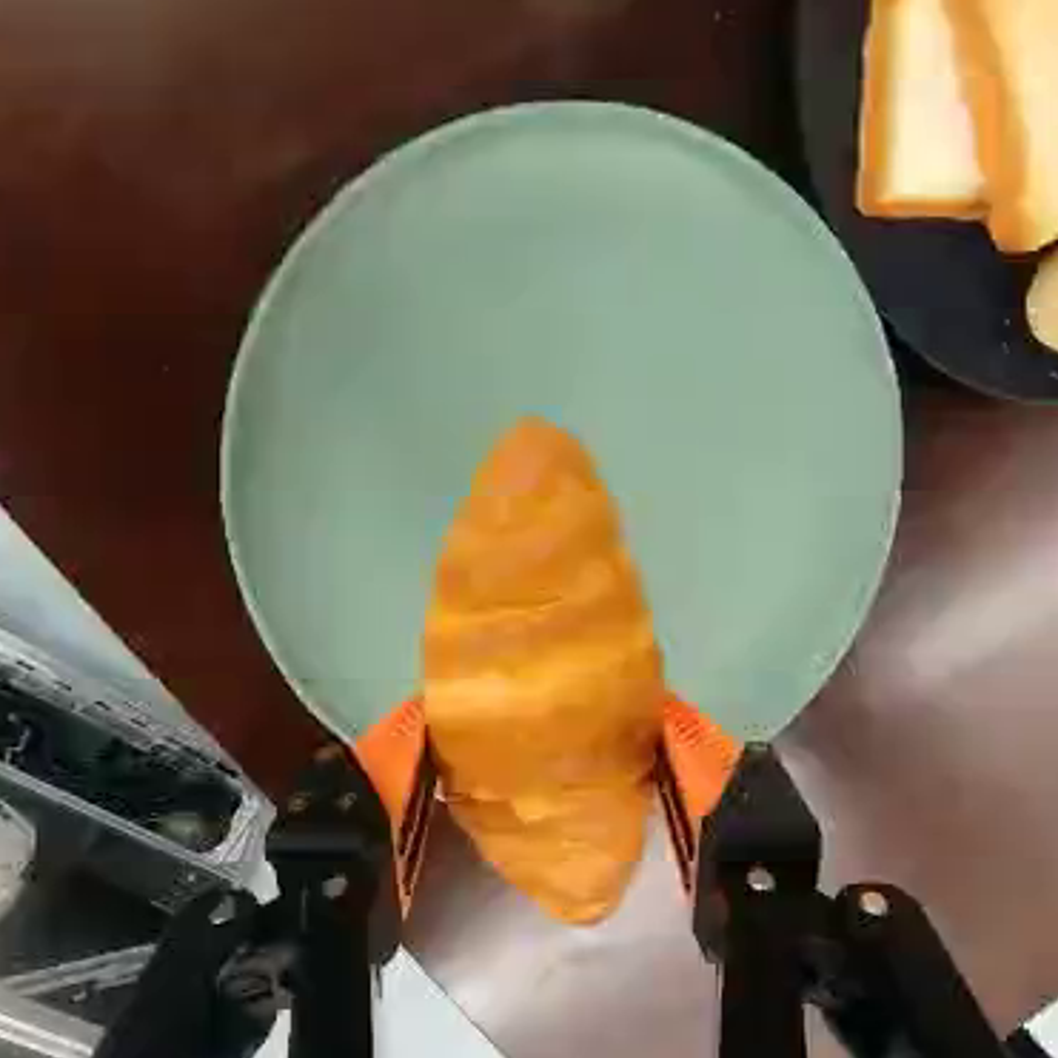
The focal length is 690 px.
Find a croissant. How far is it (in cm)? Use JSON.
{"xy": [546, 660], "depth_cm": 15.9}
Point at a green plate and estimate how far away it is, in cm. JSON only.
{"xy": [717, 332], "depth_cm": 26.2}
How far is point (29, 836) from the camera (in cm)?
63.2
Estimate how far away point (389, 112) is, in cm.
23.0
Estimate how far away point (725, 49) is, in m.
0.248
